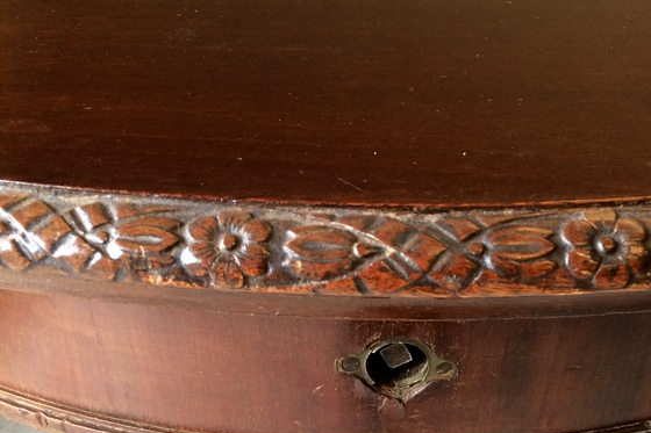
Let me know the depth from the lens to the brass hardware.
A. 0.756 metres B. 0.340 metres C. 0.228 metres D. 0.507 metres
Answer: A
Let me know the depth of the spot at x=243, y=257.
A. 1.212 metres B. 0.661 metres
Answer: B
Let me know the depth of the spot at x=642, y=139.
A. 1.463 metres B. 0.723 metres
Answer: B
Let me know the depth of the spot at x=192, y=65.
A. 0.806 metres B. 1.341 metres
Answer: A
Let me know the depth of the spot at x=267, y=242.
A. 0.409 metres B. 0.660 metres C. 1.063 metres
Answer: B
